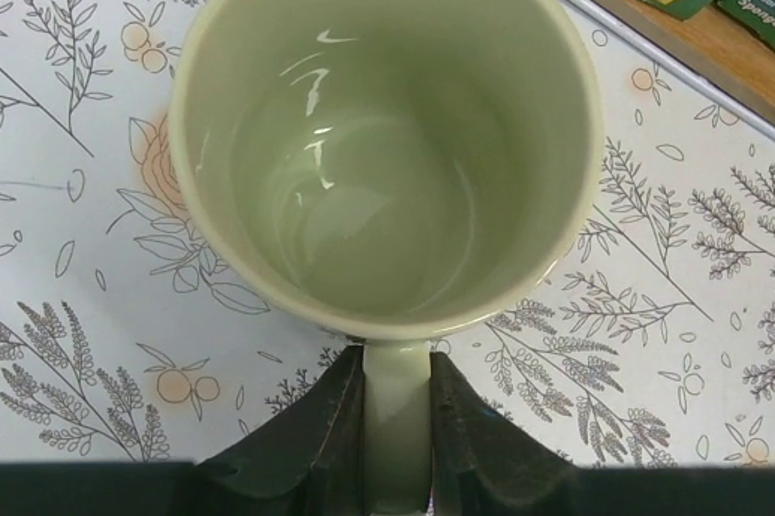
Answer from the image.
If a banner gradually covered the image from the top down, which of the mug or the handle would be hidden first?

the mug

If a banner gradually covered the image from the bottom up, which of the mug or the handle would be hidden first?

the handle

